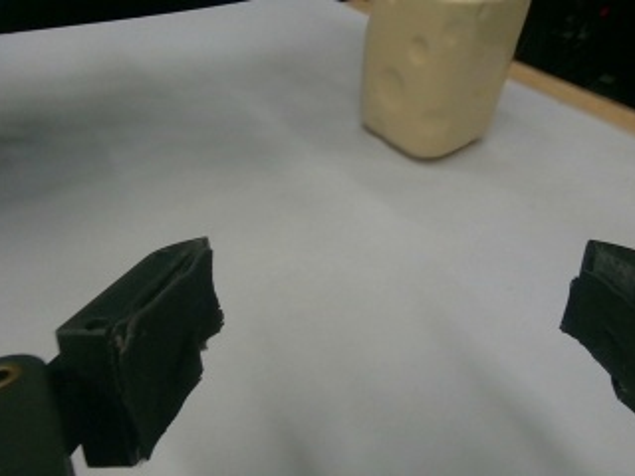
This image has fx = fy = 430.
The range from the camera to the cup at (439, 70) is 25.9 cm.
Given the surface at (58, 284) and the surface at (429, 421), the farther one from the lens is the surface at (58, 284).
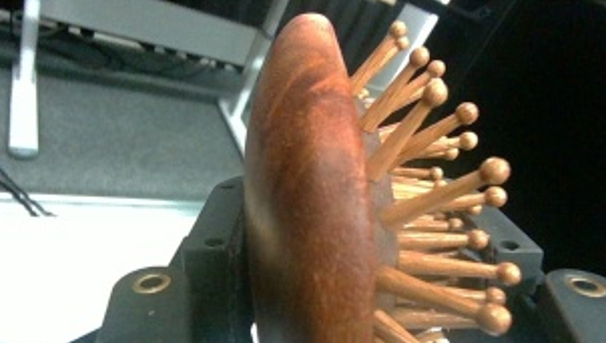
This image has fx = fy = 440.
The range from the camera to the brush at (308, 257) is 6.5 cm.
Given the surface at (221, 327) and the surface at (133, 197), the farther one from the lens is the surface at (133, 197).
